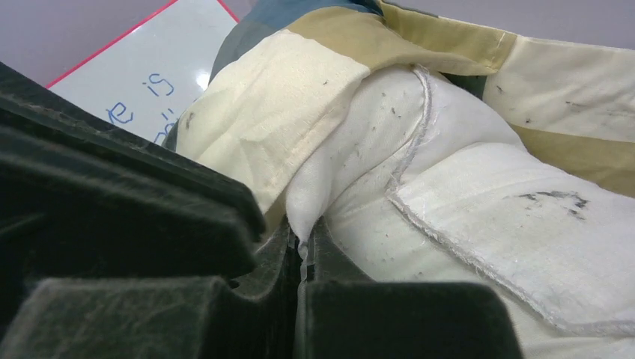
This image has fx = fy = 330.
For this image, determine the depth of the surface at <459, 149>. It's roughly 13.9 cm from the lens.
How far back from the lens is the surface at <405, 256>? Depth: 12.0 cm.
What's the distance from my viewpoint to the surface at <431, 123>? 13.5 cm from the camera.
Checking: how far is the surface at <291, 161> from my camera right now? It's about 12.2 cm away.
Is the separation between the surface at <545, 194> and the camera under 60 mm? no
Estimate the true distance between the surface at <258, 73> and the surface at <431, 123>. approx 8.2 cm
